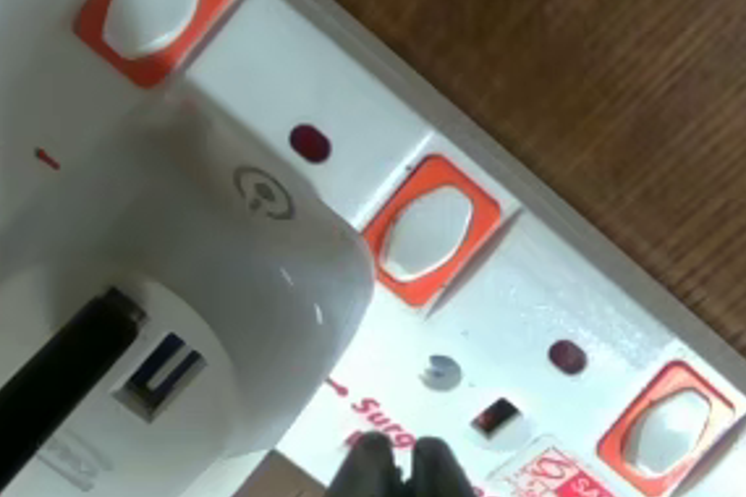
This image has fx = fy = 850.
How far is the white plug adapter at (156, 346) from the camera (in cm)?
11.8
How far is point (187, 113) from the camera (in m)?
0.127
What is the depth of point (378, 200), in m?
0.138
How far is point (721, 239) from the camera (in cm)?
16.1
